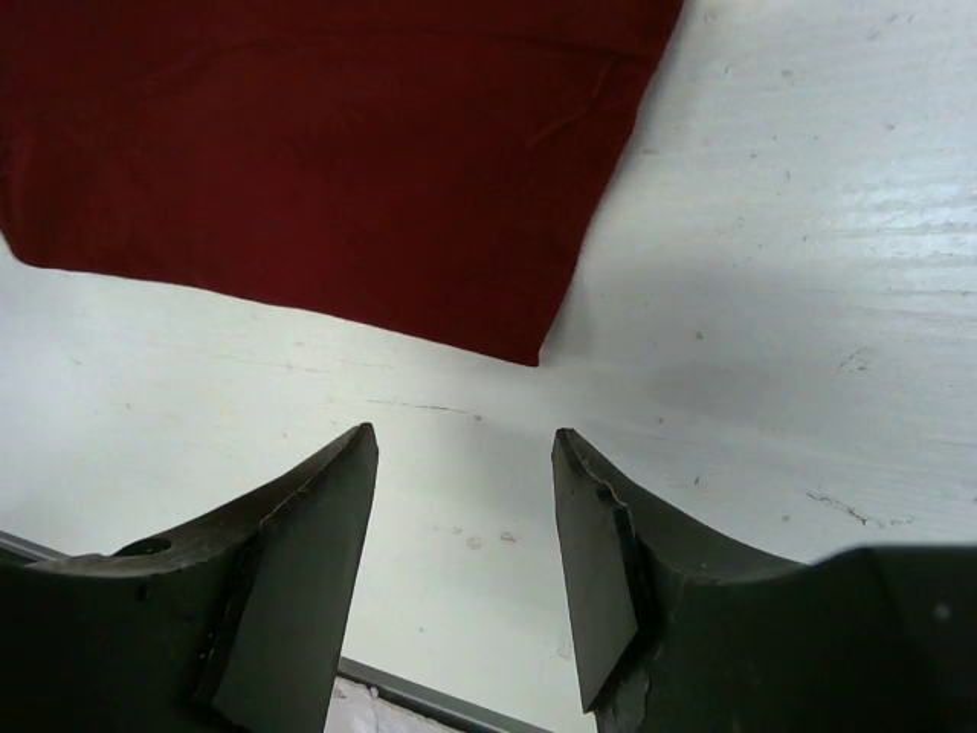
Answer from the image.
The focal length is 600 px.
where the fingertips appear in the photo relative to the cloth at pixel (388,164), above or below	below
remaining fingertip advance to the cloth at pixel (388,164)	0.059 m
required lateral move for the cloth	left
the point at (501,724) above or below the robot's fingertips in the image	below
